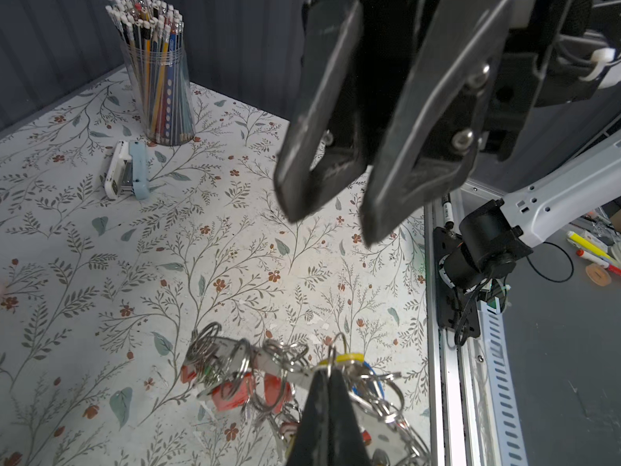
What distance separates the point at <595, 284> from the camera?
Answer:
54.1 centimetres from the camera.
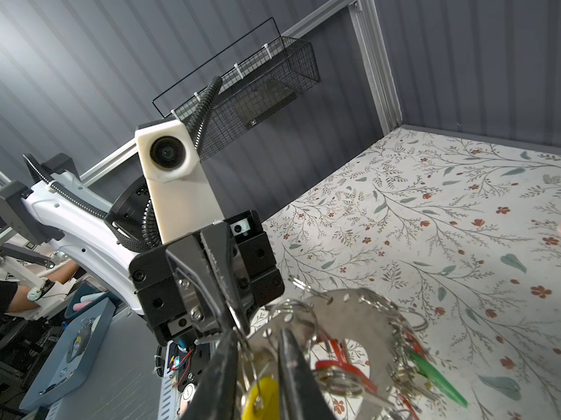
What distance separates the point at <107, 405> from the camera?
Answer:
50.8 centimetres from the camera.
